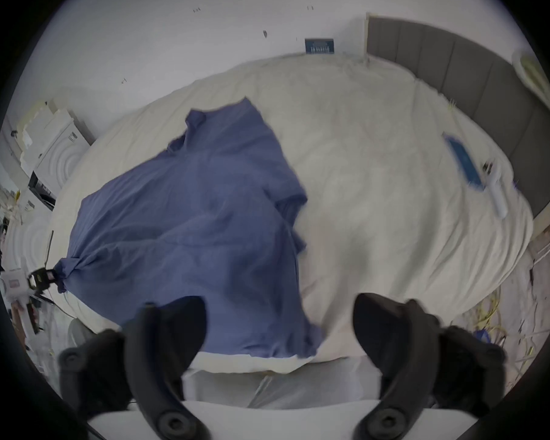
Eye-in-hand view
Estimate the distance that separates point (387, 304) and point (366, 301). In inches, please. Approximately 0.6 inches.
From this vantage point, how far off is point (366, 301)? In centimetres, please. 9.1 centimetres or so.
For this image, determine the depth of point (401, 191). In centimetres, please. 20.5 centimetres or so.
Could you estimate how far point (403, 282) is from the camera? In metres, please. Maybe 0.153 metres.
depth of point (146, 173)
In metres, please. The camera is 0.288 metres from point (146, 173).
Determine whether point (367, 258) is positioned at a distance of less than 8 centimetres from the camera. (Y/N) N
